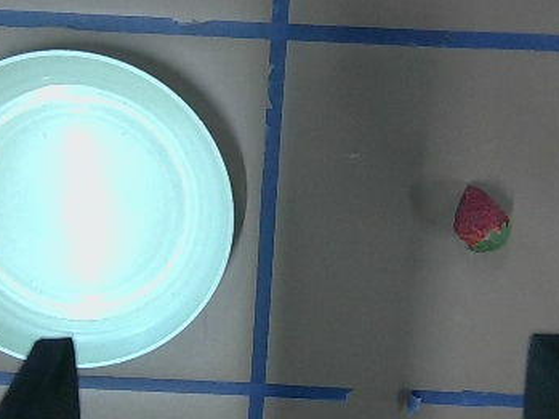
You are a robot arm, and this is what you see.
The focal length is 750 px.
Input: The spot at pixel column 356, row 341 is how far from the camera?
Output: Roughly 49.8 centimetres
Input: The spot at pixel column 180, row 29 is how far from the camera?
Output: Roughly 43.7 centimetres
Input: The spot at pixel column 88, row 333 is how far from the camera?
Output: Roughly 47.8 centimetres
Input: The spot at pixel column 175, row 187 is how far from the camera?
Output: Roughly 45.6 centimetres
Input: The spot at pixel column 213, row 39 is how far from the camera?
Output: Roughly 43.9 centimetres
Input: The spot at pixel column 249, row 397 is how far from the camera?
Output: Roughly 50.8 centimetres
